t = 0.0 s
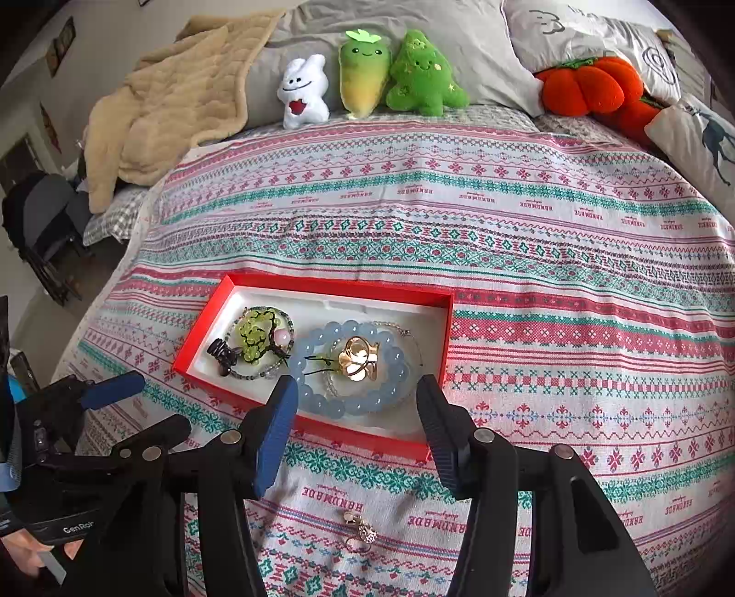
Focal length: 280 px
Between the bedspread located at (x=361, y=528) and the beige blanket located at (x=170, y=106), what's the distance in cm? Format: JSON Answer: {"answer_cm": 109.1}
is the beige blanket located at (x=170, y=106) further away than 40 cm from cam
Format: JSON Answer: {"answer": true}
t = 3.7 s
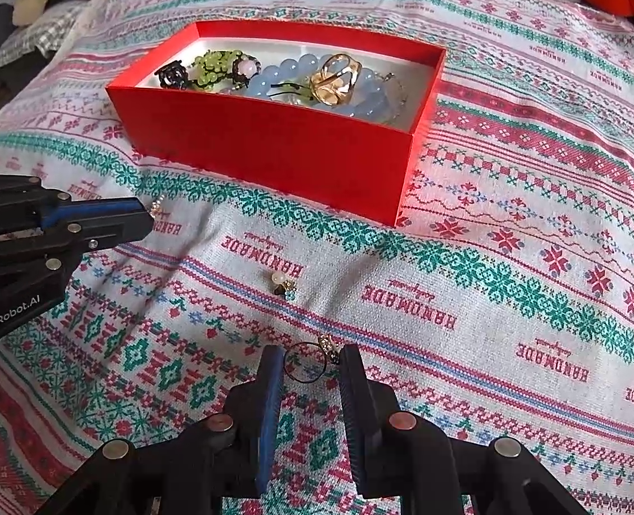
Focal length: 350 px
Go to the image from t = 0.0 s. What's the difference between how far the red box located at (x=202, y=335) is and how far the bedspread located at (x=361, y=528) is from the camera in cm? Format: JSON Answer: {"answer_cm": 5.9}
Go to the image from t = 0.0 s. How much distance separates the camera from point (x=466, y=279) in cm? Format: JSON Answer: {"answer_cm": 22.1}
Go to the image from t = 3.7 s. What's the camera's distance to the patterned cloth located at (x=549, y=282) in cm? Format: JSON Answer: {"answer_cm": 13.5}
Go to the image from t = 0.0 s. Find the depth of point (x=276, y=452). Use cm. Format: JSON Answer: {"answer_cm": 8.2}
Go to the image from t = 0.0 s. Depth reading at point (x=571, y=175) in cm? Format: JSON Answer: {"answer_cm": 25.1}
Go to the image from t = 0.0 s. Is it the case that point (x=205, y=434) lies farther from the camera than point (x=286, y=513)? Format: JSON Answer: {"answer": true}
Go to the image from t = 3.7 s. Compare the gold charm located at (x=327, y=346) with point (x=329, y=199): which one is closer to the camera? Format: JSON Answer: {"answer": "gold charm located at (x=327, y=346)"}
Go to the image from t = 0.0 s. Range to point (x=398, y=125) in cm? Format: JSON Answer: {"answer_cm": 36.0}
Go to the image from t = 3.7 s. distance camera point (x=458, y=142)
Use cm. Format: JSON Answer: {"answer_cm": 19.6}
